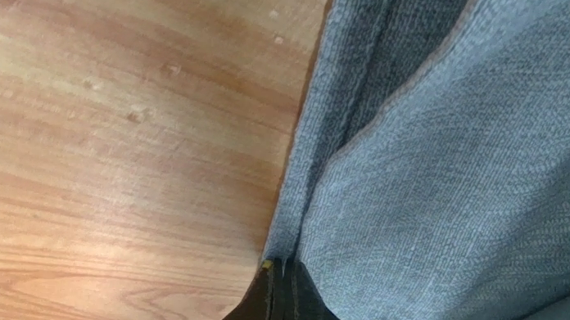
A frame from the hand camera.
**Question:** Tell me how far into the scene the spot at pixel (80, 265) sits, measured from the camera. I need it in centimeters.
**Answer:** Somewhere near 13.8 centimeters.

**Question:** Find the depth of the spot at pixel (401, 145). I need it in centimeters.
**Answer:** The camera is 12.3 centimeters from the spot at pixel (401, 145).

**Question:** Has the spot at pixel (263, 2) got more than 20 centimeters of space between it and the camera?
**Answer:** No

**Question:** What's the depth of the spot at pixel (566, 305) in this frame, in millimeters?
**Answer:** I'd say 189 millimeters.

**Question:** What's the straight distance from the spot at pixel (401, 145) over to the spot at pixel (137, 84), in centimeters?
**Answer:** About 6.0 centimeters, straight-line.

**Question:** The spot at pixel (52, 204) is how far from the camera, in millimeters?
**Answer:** That's 119 millimeters.

